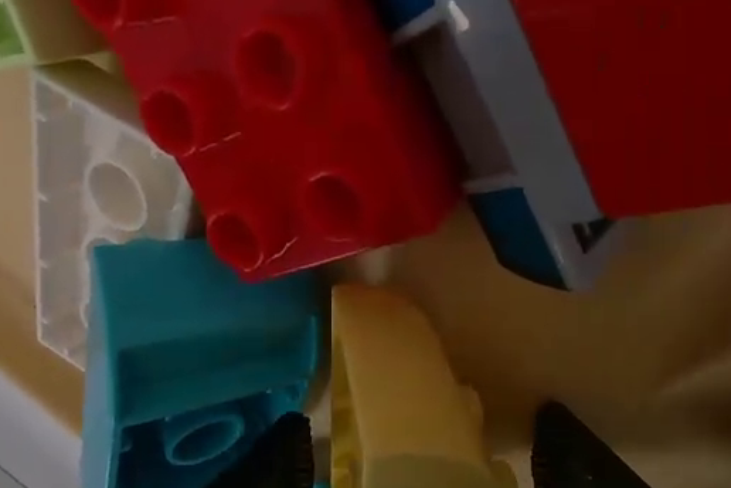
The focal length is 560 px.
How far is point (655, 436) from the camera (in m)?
0.09
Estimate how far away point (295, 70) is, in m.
0.06
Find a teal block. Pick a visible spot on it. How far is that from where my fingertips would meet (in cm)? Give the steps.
Where the fingertips would meet: pixel (425, 439), depth: about 9.5 cm
Teal block: pixel (200, 362), depth: about 8.3 cm
Ahead = object depth - fingertip depth = 8.3 - 9.5 = -1.2 cm
Right of the fingertips: about -3.4 cm
Down from the fingertips: about -1.6 cm
Distance = sqrt(ahead^2 + right^2 + down^2) = sqrt((-1.2)^2 + (-3.4)^2 + (-1.6)^2) = 3.9 cm
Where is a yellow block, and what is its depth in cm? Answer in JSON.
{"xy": [418, 461], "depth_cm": 6.9}
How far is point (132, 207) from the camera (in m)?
0.09
